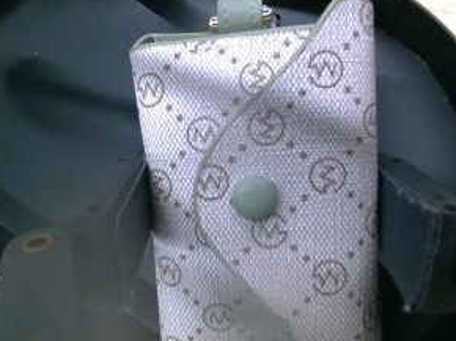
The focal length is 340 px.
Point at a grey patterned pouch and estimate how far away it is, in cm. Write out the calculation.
Pixel: (269, 192)
Opposite edges: (150, 175), (374, 166)
Apparent size = √((374 − 150)² + (175 − 166)²) = 224 px
Real size ≈ 5.4 cm
Depth = focal length × real size ÷ apparent size = 340 × 5.4 ÷ 224 = 8.2 cm
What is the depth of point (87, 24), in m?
0.179
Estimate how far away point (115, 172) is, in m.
0.085
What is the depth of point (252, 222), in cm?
8.0
